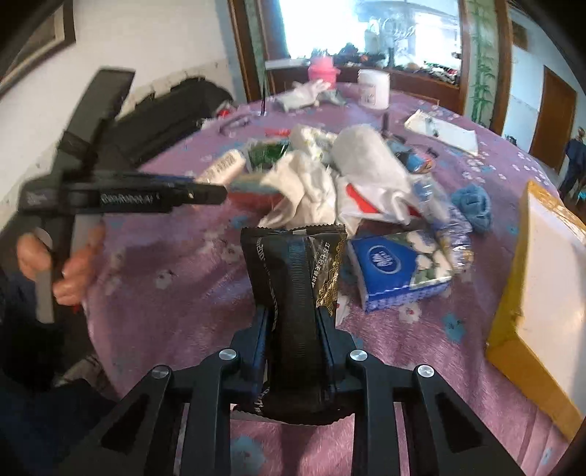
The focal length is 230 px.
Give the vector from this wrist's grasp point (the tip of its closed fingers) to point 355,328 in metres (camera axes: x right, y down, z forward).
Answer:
(0.044, 0.015, 0.015)

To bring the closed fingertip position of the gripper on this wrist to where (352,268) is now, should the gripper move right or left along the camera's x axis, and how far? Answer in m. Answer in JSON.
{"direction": "right", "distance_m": 0.050}

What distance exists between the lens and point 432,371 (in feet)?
0.201

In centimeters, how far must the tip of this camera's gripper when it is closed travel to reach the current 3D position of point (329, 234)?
5.2

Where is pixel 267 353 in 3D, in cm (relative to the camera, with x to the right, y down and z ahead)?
(-0.9, 4.2, 8.6)

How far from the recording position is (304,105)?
488 millimetres

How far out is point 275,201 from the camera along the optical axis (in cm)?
20.0

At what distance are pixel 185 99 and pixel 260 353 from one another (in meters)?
1.552

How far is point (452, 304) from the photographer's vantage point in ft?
0.462

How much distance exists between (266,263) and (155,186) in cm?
8.5

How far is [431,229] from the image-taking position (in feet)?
0.511

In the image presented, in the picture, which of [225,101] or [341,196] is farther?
[225,101]

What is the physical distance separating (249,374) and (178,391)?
27 mm

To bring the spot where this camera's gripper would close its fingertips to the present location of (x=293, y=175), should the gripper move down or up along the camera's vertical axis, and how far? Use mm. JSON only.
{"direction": "up", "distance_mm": 96}

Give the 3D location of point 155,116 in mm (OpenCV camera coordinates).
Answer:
(-794, -804, 976)

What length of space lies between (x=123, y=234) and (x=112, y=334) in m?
0.145

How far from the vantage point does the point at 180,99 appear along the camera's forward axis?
1045 mm

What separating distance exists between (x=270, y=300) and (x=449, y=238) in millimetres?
140

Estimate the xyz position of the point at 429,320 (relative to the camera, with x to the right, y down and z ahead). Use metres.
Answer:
(0.103, 0.050, 0.137)

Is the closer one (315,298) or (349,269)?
(315,298)

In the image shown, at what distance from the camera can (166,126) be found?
3.461 feet

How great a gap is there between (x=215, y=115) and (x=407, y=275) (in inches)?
56.12

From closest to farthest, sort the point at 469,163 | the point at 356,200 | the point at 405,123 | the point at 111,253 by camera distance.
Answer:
the point at 356,200 → the point at 111,253 → the point at 469,163 → the point at 405,123

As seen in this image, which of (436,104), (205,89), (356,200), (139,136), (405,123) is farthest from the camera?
(205,89)

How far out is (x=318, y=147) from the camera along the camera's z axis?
223 millimetres

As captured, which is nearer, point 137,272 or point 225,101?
point 137,272

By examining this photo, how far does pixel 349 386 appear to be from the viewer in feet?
0.213
